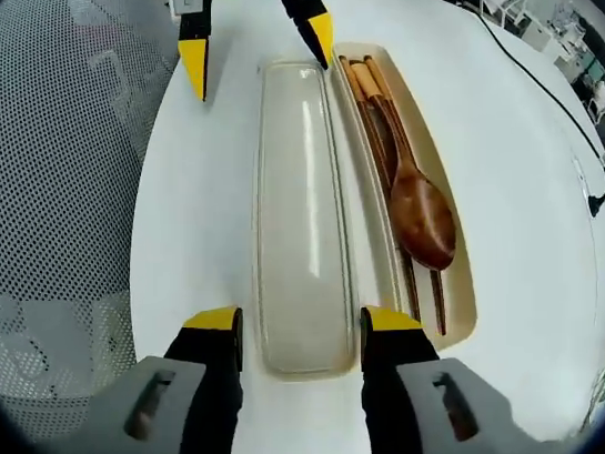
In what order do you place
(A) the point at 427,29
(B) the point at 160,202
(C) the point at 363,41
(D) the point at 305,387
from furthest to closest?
(A) the point at 427,29, (C) the point at 363,41, (B) the point at 160,202, (D) the point at 305,387

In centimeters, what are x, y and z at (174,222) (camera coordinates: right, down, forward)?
(-8.5, -0.2, 14.1)

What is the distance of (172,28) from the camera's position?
18.4 cm

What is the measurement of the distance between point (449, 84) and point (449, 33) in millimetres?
176

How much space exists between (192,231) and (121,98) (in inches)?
6.18

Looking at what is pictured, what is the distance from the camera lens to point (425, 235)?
11.6cm

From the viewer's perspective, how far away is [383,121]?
0.152 m

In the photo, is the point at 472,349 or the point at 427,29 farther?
the point at 427,29

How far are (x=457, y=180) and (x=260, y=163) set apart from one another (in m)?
0.150

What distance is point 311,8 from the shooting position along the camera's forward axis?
0.422 ft

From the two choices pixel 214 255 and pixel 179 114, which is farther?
pixel 179 114

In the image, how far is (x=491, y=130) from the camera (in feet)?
0.550

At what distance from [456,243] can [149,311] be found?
0.653ft

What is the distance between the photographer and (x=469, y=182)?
0.151 metres

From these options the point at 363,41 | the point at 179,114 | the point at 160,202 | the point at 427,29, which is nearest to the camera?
the point at 160,202

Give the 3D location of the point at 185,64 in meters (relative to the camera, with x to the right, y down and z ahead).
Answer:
(-0.085, -0.116, 0.125)

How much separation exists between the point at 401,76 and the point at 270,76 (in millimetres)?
113

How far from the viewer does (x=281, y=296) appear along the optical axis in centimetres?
13.1

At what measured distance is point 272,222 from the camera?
142mm

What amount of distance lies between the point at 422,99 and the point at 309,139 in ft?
0.394

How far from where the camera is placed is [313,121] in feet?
0.529

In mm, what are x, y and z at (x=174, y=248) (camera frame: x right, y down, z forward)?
(-83, 15, 137)
